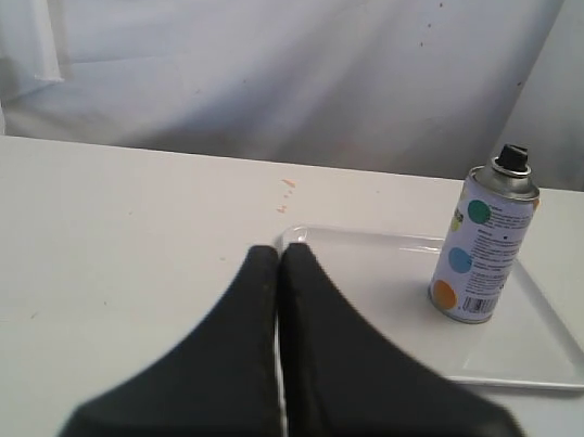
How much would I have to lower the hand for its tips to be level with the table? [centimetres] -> roughly 25.4 centimetres
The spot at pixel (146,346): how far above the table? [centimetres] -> roughly 0.0 centimetres
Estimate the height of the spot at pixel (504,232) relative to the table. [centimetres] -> roughly 10.2 centimetres
